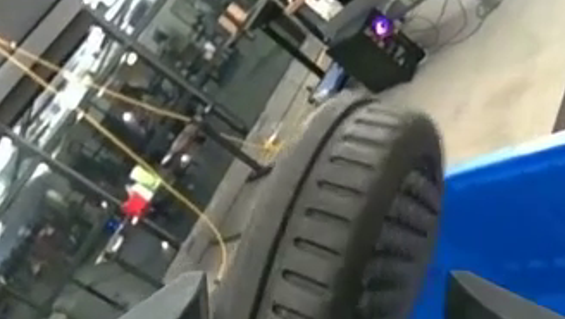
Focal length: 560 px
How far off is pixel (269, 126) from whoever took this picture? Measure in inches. 220.9 in.
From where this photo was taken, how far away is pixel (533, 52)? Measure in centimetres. 270.2 cm.
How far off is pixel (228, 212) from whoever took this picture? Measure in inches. 206.0 in.
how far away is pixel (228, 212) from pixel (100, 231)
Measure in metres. 1.158 m.
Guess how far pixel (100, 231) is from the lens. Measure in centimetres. 502.6 cm.
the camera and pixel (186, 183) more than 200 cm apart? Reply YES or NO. YES.
